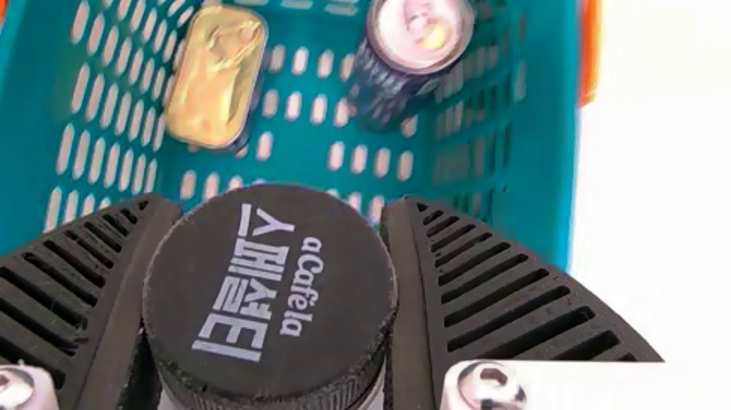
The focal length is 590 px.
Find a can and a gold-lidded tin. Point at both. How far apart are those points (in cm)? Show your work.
Can: pixel (419, 26), depth ≈ 31.3 cm
Gold-lidded tin: pixel (215, 84), depth ≈ 41.0 cm
Gap across the image ≈ 12.8 cm
Depth gap = 41.0 - 31.3 = 9.7 cm
Total distance = sqrt(gap across the image^2 + depth gap^2) = sqrt(12.8^2 + 9.7^2) = 16.1 cm
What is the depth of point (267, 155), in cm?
45.5
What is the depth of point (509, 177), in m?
0.298
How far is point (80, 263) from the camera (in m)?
0.098
